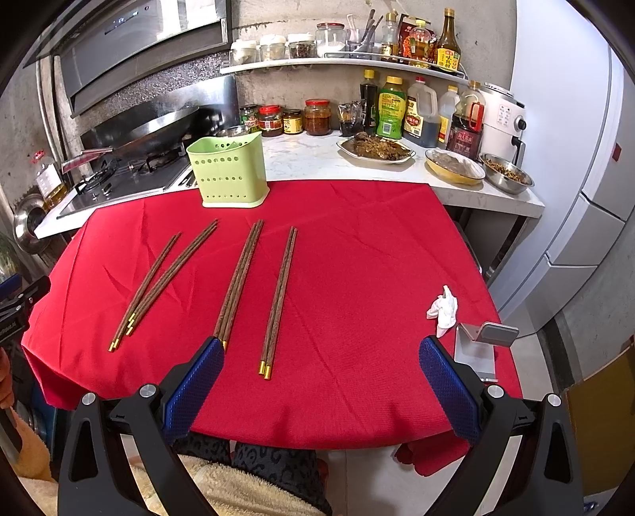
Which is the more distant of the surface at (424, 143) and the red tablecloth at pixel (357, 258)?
the surface at (424, 143)

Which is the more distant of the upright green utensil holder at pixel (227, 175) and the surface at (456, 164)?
the surface at (456, 164)

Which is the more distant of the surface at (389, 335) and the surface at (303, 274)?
the surface at (303, 274)

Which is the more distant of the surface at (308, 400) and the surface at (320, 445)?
the surface at (308, 400)

